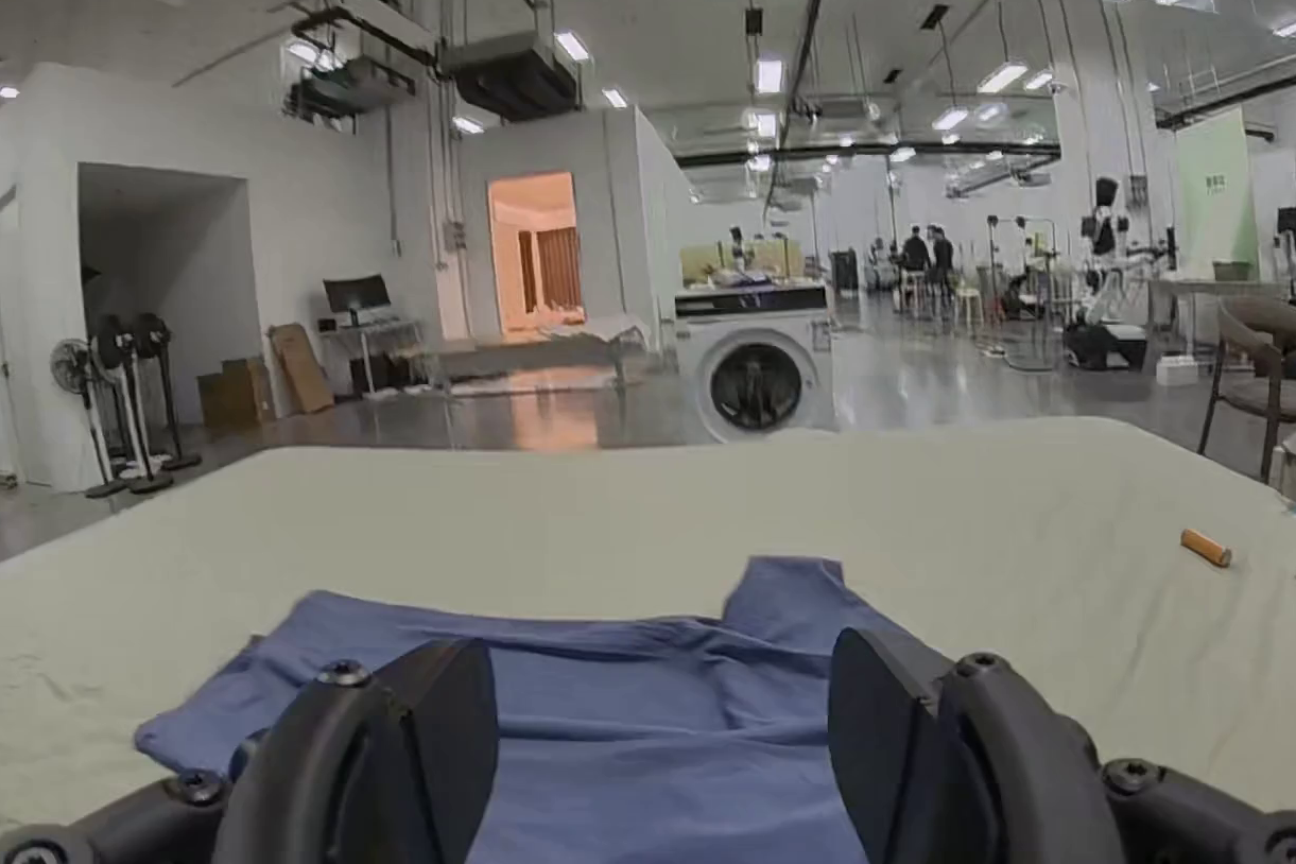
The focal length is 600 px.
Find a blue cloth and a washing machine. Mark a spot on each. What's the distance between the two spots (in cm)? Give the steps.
Blue cloth: pixel (666, 797), depth ≈ 34.1 cm
Washing machine: pixel (750, 344), depth ≈ 230.3 cm
Difference in the image plane ≈ 51.3 cm
Depth difference = 230.3 - 34.1 = 196.2 cm
Total distance = √(difference in the image plane² + depth difference²) = √(51.3² + 196.2²) = 202.8 cm
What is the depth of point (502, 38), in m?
5.523
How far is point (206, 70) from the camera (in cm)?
663.4
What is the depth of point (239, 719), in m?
0.388
